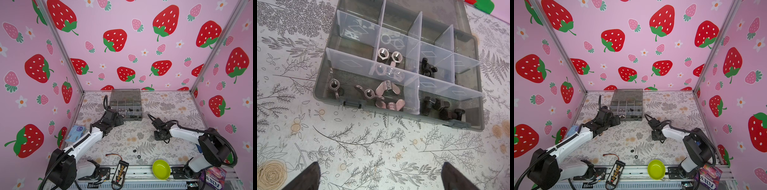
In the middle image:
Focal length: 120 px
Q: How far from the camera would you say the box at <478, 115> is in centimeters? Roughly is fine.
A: 24 cm
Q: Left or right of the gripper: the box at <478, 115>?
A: Right
